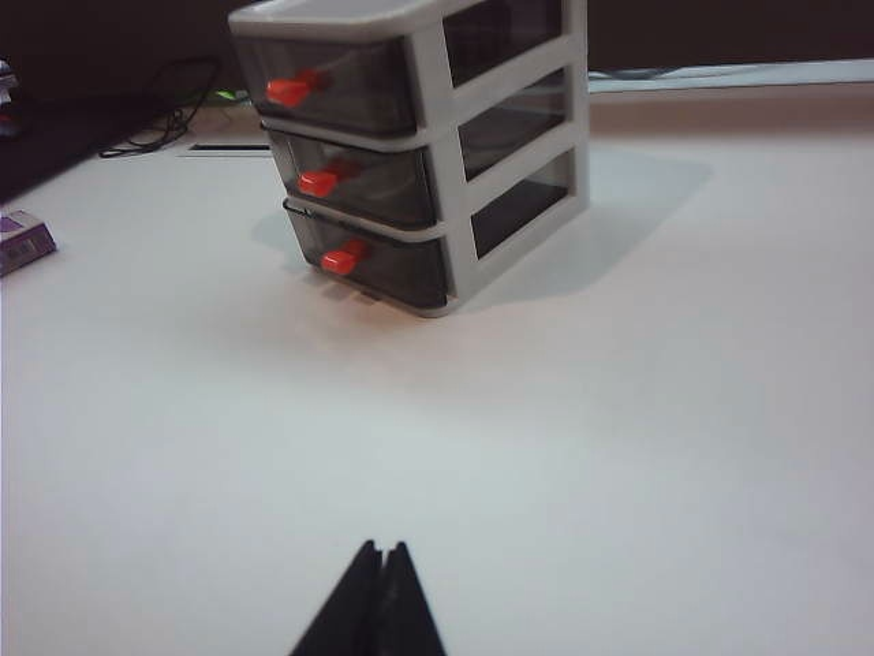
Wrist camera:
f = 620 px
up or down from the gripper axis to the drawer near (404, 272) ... down
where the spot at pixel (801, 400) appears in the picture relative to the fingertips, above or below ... above
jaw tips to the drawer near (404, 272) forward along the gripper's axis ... 252 millimeters
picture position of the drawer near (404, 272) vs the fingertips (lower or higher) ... higher
